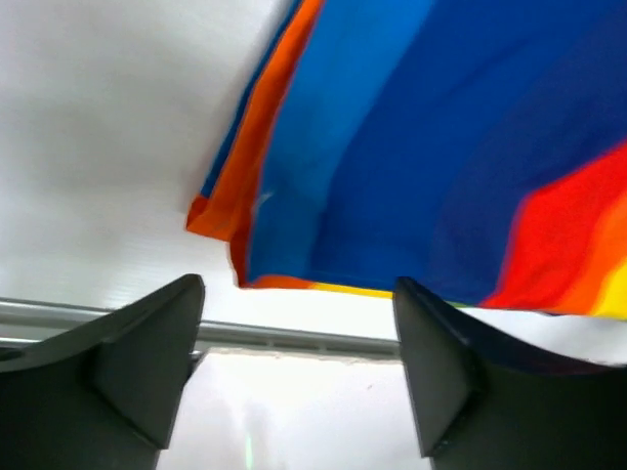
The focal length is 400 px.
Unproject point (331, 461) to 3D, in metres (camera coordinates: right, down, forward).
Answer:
(0.028, 0.350, 0.618)

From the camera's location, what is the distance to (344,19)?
0.148 m

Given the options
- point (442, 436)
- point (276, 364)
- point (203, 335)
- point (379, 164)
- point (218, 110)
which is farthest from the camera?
point (276, 364)

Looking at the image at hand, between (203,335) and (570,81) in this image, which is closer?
(570,81)

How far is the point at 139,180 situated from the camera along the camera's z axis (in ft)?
0.596

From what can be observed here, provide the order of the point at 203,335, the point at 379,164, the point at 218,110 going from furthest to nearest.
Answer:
the point at 203,335 > the point at 379,164 > the point at 218,110

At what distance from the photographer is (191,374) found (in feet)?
1.027

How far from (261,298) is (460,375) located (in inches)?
7.85

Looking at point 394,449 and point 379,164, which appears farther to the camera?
point 394,449

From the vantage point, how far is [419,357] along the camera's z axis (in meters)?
0.113

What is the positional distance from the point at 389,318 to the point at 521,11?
0.235 m

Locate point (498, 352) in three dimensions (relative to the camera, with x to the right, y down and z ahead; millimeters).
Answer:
(36, 23, 78)

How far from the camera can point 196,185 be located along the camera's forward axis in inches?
7.51

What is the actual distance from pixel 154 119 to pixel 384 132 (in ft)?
0.332

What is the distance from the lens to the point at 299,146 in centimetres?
18.3

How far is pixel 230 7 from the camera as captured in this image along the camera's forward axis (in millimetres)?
139

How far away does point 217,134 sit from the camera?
0.570 feet

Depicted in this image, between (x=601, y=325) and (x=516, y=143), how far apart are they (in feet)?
1.231

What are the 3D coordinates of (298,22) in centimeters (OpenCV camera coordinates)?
(-0.5, -7.7, 14.5)

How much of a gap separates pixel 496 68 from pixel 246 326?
8.71 inches

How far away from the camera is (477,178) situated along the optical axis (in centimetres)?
22.4

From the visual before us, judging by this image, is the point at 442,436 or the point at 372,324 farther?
the point at 372,324

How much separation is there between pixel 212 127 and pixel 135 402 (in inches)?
4.49
